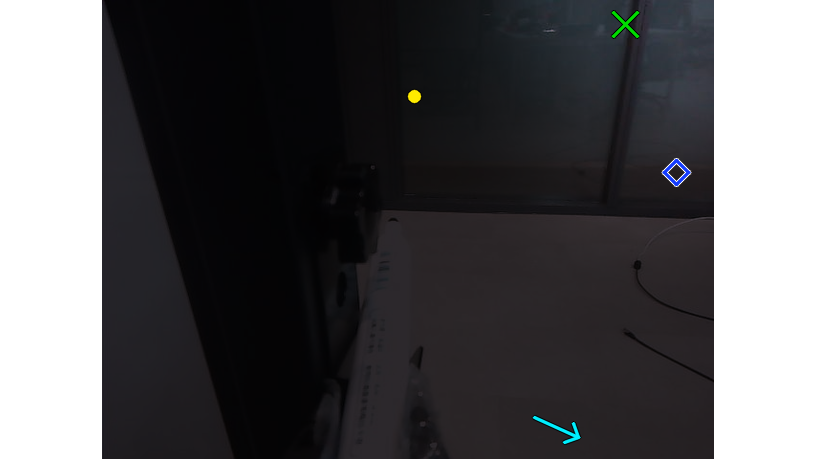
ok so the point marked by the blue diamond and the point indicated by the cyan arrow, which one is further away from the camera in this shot The point marked by the blue diamond
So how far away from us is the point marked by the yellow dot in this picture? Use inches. 63.2 inches
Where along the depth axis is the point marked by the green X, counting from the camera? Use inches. 60.1 inches
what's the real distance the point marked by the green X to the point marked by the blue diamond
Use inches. 25.8 inches
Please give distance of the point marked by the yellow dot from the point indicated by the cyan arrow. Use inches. 47.3 inches
